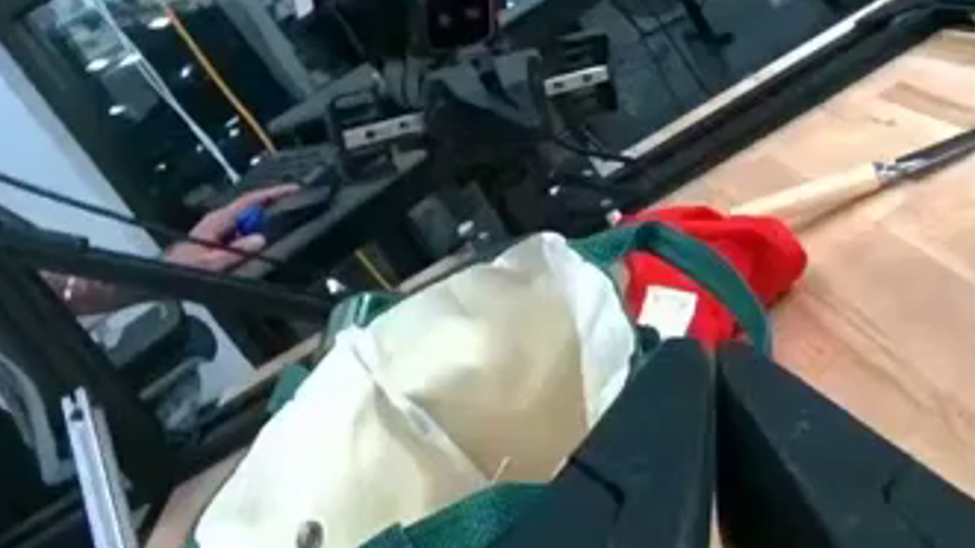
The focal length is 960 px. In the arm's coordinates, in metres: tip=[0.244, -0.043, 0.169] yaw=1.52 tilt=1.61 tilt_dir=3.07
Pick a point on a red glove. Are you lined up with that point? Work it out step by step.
Red glove: at (752, 240)
Going straight down, the gripper lands: below the picture
Error right in the picture ≈ -0.015 m
Error up in the picture ≈ 0.391 m
Picture right, in the arm's axes = (cos(yaw), sin(yaw)) = (cos(1.52), sin(1.52)) = (0.051, 0.999)
Picture up, in the arm's axes = (-sin(yaw), cos(yaw)) = (-0.999, 0.051)
Move = error right · picture right + error up · picture up = -0.015 · (0.051, 0.999) + 0.391 · (-0.999, 0.051) = (-0.391, 0.005) m
Target = tip + move = (0.244, -0.043) + (-0.391, 0.005) = (-0.147, -0.038) m
Distance to move = √((-0.391)² + 0.005²) = 0.391 m
Lined up (within 0.02 m)? 0.391 ≥ 0.02, so no
